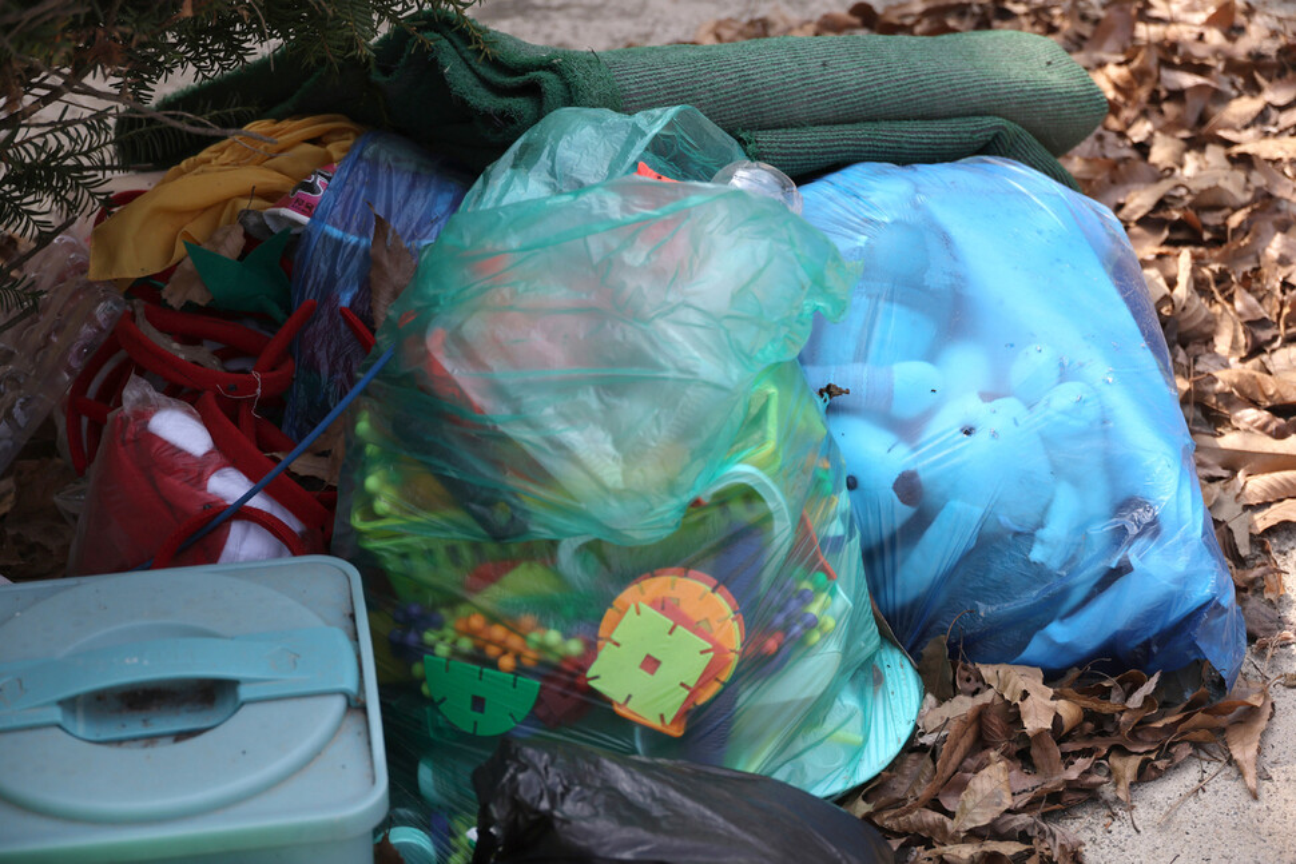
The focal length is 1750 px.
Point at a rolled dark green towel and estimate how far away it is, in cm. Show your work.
Pixel: (727, 86)
Edges: (119, 126), (1101, 99)
Apparent size = √((1101 − 119)² + (126 − 99)²) = 982 px
Actual size ≈ 90.6 cm
Depth = focal length × actual size ÷ apparent size = 1750 × 90.6 ÷ 982 = 161.5 cm
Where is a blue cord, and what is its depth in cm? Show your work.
Pixel: (286, 460)
Edges: (131, 569), (393, 353)
Apparent size = √((393 − 131)² + (569 − 353)²) = 340 px
Actual size ≈ 25.4 cm
Depth = focal length × actual size ÷ apparent size = 1750 × 25.4 ÷ 340 = 130.7 cm
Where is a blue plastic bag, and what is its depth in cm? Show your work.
Pixel: (1014, 426)
Edges: (890, 166), (1130, 667)
Apparent size = √((1130 − 890)² + (667 − 166)²) = 556 px
Actual size ≈ 45.1 cm
Depth = focal length × actual size ÷ apparent size = 1750 × 45.1 ÷ 556 = 142.0 cm
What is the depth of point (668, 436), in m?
1.232
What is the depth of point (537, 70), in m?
1.485
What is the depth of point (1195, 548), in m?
1.376
